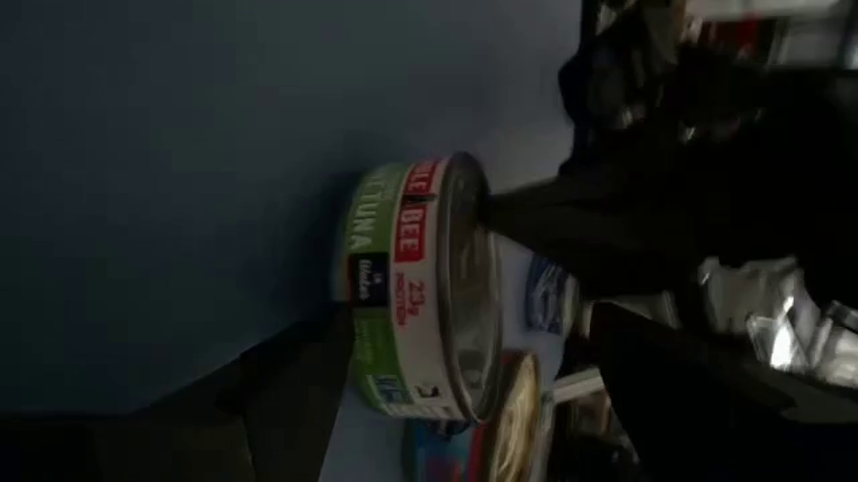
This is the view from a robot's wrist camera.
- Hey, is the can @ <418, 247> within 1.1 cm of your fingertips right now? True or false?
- False.
